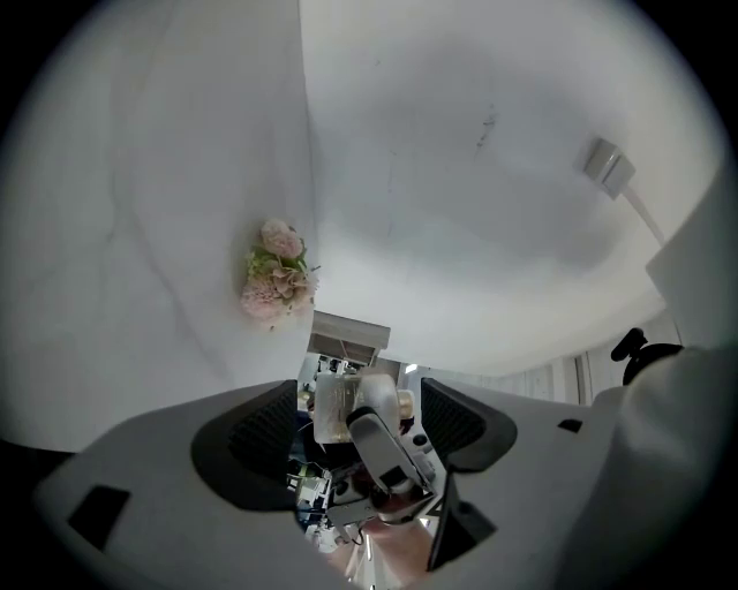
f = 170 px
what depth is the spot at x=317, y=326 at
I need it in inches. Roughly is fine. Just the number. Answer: 38
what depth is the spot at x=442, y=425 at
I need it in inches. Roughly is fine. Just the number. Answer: 3
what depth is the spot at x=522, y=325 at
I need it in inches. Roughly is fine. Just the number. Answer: 25
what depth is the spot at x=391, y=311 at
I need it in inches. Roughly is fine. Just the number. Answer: 31
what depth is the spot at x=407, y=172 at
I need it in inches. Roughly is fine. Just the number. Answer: 11
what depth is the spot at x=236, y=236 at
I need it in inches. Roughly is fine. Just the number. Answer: 7
